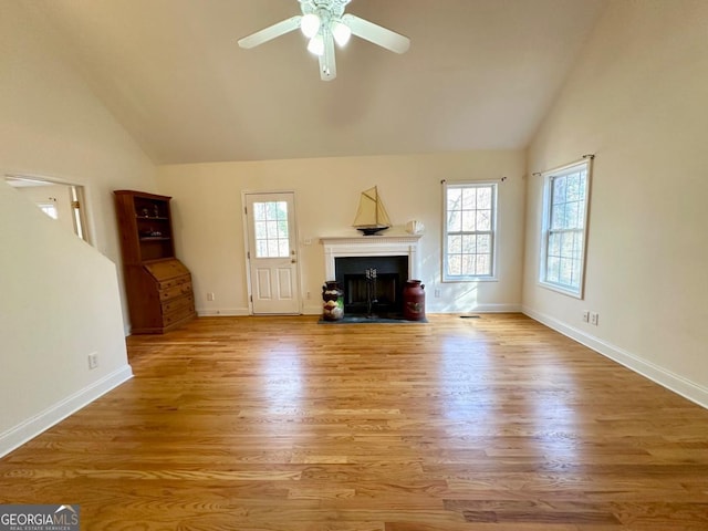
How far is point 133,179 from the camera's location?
423 centimetres

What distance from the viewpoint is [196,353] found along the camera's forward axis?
11.0ft

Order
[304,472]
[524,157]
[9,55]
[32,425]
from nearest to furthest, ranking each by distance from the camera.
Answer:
[304,472], [32,425], [9,55], [524,157]

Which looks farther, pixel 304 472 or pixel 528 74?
pixel 528 74

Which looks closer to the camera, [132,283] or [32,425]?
[32,425]

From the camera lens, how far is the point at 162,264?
14.2 feet

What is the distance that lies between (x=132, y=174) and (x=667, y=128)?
5.98 metres

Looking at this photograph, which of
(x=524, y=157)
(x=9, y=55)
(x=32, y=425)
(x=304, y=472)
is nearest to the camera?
(x=304, y=472)

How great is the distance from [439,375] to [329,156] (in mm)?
3446

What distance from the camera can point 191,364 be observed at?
305 centimetres

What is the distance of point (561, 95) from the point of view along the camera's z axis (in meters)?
3.55

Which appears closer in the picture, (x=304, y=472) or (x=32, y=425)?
(x=304, y=472)

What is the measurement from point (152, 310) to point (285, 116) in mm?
3178

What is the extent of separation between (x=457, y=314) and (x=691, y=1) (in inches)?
146

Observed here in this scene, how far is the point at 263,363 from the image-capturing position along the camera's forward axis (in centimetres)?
303

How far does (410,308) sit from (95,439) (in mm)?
3514

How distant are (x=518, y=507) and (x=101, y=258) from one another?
3470 millimetres

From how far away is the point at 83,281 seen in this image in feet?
7.89

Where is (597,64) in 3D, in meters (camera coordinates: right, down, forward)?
(2.46, -2.03, 2.96)

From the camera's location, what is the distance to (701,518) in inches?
51.6

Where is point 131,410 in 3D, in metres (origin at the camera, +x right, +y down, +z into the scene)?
(-1.72, 1.12, 2.26)

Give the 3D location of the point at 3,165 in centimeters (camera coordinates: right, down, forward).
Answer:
(-328, -94, 275)

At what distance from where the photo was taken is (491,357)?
300 centimetres
